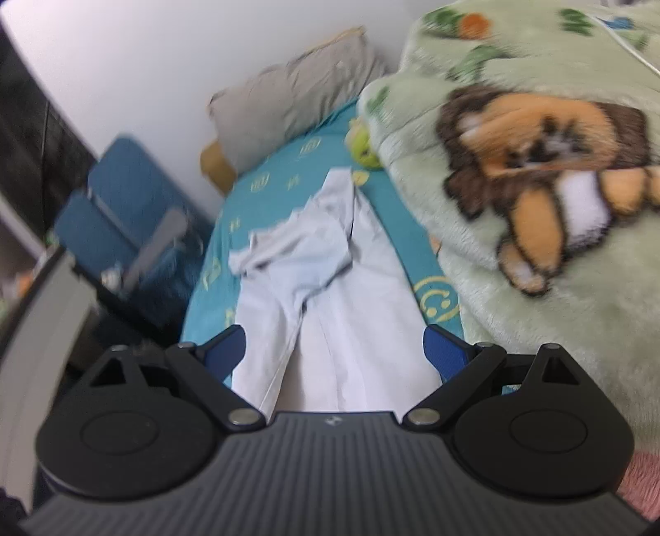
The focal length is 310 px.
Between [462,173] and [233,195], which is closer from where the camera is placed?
[462,173]

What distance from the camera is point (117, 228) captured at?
133.6 centimetres

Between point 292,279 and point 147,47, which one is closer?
point 292,279

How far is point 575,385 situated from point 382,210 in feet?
1.598

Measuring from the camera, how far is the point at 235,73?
107.0 cm

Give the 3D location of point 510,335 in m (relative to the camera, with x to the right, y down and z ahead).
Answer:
(0.119, 0.054, 0.179)

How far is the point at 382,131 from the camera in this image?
285mm

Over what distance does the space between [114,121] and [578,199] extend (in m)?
1.618

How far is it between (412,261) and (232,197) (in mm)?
834

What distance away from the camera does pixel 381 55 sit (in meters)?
1.108

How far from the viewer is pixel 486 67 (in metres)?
0.189

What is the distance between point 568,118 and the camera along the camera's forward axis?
0.127m

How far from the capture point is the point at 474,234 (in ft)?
0.638

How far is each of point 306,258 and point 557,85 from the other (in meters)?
0.427

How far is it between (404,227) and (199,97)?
1129mm

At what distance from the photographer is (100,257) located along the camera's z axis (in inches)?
51.79

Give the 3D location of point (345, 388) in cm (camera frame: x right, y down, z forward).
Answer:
(1.1, 14.6, 31.6)

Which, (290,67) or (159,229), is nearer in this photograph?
(290,67)

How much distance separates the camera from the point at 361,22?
1.014 metres

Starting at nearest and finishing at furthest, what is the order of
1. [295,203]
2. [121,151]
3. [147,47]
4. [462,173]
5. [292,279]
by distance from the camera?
[462,173] < [292,279] < [295,203] < [147,47] < [121,151]

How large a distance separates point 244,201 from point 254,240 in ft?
1.234

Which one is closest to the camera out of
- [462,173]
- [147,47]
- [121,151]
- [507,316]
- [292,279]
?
[507,316]

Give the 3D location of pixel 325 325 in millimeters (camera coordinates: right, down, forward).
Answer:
(-13, 92, 403)
